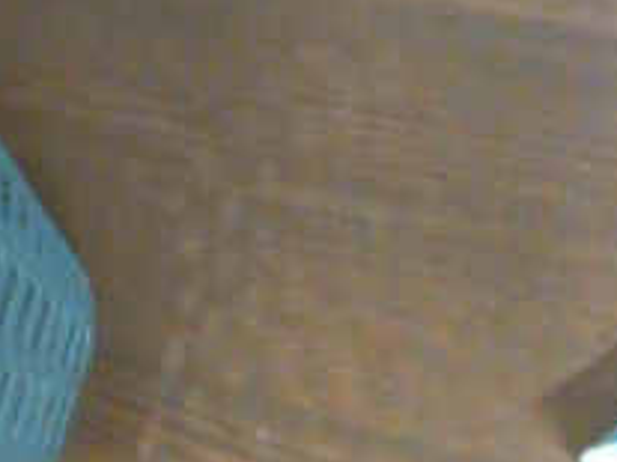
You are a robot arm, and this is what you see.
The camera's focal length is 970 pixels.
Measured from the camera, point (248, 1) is 55.4 centimetres away.
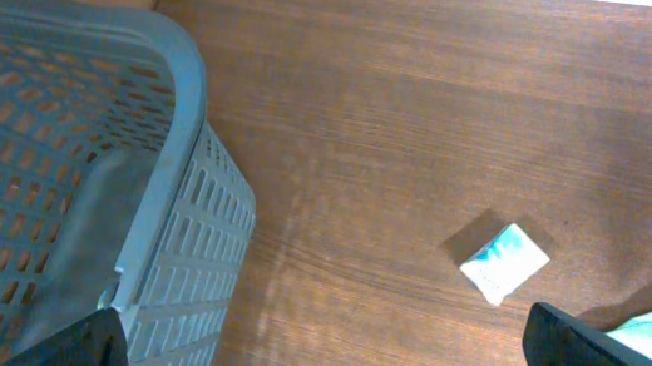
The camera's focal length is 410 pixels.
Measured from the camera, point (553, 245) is 44.6 centimetres away.
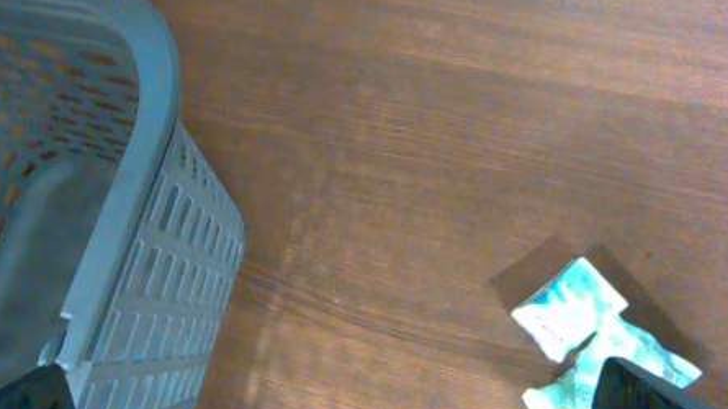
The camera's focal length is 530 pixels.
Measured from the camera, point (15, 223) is 50.7 centimetres away.
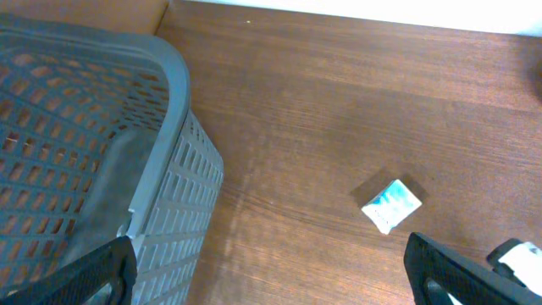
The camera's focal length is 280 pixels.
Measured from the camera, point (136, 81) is 32.7 centimetres away.
